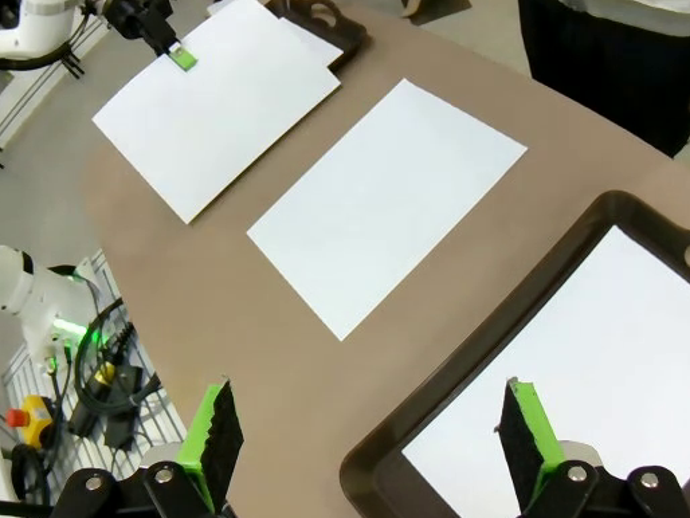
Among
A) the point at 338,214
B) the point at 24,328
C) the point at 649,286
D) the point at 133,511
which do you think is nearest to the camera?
the point at 133,511

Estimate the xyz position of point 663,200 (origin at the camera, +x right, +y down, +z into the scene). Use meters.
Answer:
(0.324, -0.058, 0.417)

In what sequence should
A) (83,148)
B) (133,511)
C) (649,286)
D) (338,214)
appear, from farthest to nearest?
(83,148) → (338,214) → (649,286) → (133,511)

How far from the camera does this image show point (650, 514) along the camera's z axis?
2.81 inches

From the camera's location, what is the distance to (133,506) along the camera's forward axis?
9.0 centimetres

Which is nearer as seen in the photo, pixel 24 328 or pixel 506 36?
pixel 24 328

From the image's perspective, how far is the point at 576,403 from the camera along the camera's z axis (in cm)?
37.6

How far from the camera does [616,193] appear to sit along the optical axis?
1.364 ft

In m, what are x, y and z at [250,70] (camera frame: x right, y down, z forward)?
(-0.137, -0.268, 0.649)

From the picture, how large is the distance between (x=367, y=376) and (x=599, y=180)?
1.039ft

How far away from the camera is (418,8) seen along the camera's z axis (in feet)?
6.515

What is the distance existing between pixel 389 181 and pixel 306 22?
40.1cm

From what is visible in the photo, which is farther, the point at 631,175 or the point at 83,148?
the point at 83,148

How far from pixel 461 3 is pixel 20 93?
359.2cm

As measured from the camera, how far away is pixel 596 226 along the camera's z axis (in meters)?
0.423

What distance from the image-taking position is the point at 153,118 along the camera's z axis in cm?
63.0

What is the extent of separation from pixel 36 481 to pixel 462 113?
94.5cm

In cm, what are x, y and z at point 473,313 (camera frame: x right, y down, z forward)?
(12.4, 5.3, 45.7)

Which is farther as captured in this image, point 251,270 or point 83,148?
point 83,148

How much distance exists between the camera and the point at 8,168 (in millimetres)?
3235

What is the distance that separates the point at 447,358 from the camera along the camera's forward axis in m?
0.448

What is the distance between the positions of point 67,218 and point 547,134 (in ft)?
8.647

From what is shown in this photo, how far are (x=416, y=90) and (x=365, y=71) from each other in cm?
9.7
